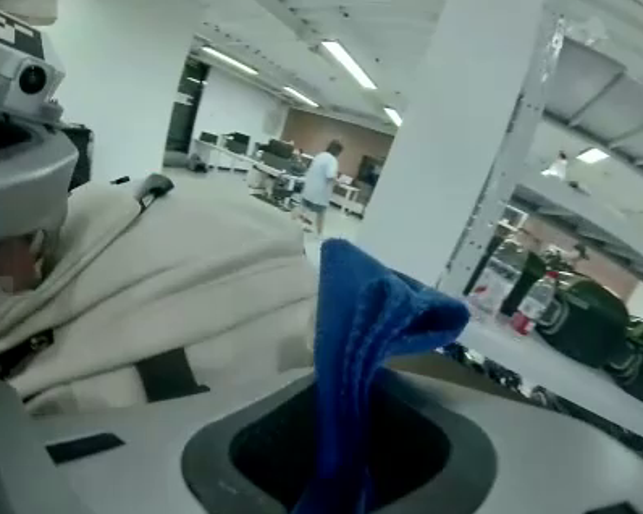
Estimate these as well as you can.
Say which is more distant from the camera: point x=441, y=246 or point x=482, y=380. Point x=441, y=246 is farther.
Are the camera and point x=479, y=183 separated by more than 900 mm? No.
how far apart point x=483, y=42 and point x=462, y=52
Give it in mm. Around 52 mm, point to point.
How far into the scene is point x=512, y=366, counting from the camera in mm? Looks like 502 mm.
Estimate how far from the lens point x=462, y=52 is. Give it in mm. About 364 mm.
